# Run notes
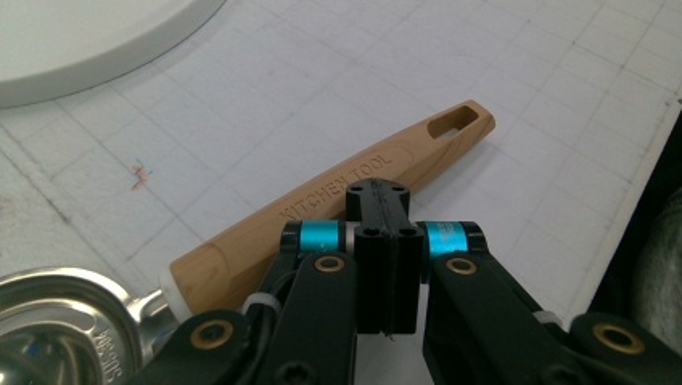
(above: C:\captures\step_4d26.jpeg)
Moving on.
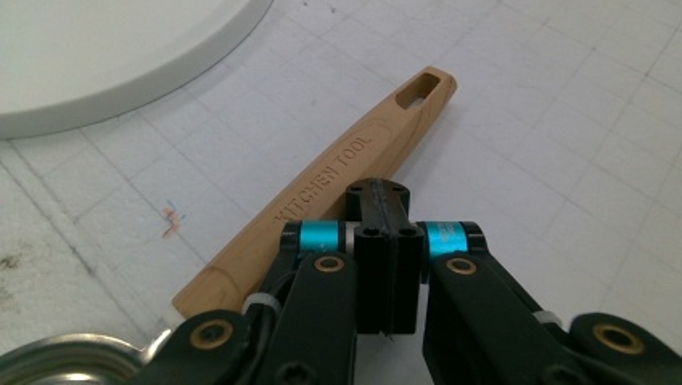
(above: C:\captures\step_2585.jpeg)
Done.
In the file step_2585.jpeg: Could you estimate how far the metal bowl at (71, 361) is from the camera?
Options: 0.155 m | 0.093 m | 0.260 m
0.093 m
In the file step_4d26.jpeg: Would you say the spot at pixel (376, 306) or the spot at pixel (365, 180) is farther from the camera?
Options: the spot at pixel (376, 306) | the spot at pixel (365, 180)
the spot at pixel (365, 180)
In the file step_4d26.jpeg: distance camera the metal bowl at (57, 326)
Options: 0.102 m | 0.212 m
0.102 m
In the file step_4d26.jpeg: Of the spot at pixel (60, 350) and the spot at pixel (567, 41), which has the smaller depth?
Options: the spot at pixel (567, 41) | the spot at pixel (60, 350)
the spot at pixel (60, 350)
